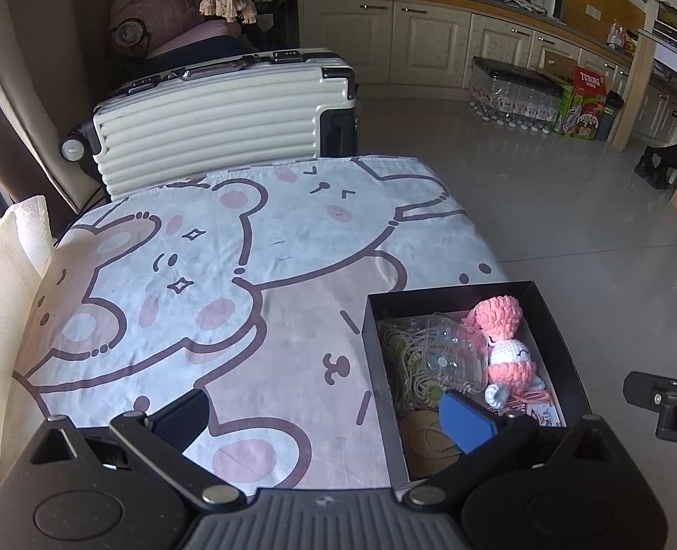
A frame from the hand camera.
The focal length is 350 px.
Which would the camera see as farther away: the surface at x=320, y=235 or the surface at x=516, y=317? The surface at x=320, y=235.
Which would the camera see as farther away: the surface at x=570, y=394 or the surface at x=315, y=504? The surface at x=570, y=394.
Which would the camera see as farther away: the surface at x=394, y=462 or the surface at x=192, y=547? The surface at x=394, y=462.
